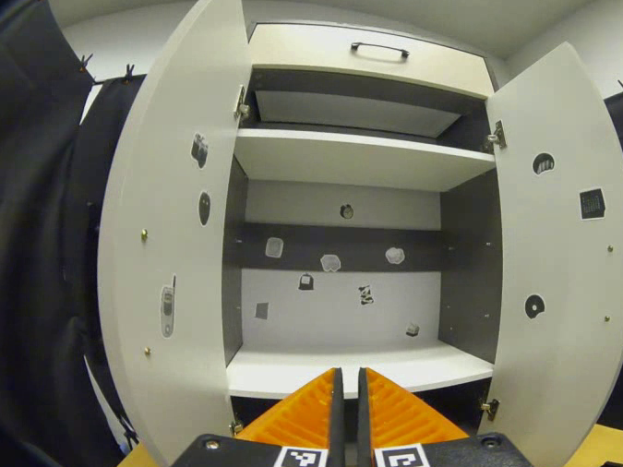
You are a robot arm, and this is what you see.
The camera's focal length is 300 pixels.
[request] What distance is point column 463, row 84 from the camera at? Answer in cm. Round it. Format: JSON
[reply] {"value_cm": 15}
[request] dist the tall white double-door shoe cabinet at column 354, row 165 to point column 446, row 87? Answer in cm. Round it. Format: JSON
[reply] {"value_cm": 9}
